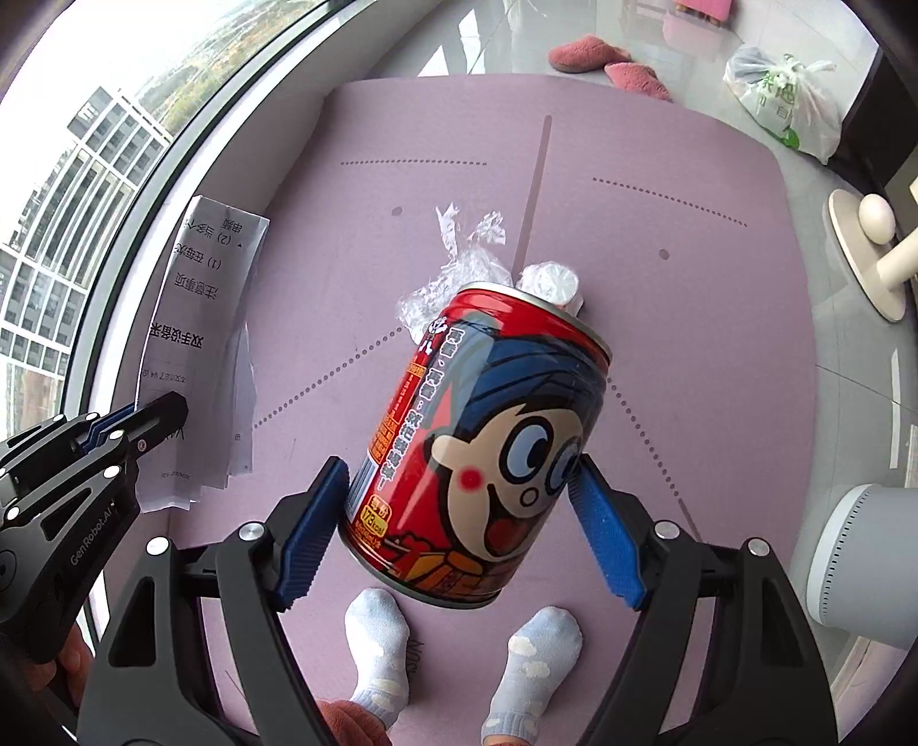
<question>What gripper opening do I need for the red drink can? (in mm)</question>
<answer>52</answer>
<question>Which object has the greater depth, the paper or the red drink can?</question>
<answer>paper</answer>
